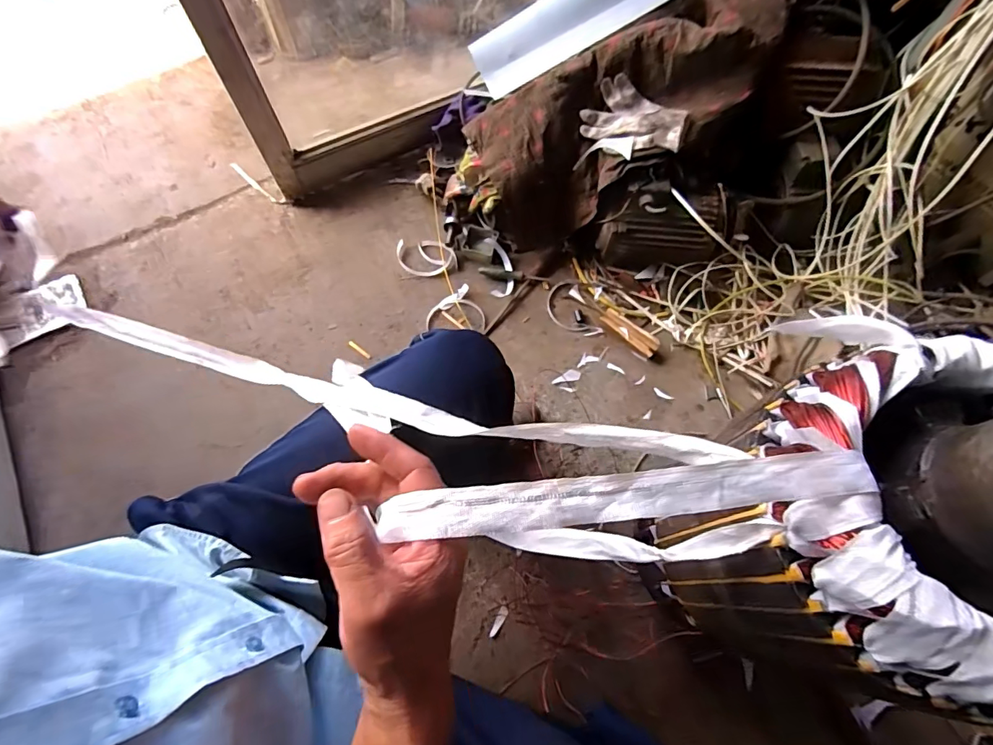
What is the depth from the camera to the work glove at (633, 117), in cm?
90.6
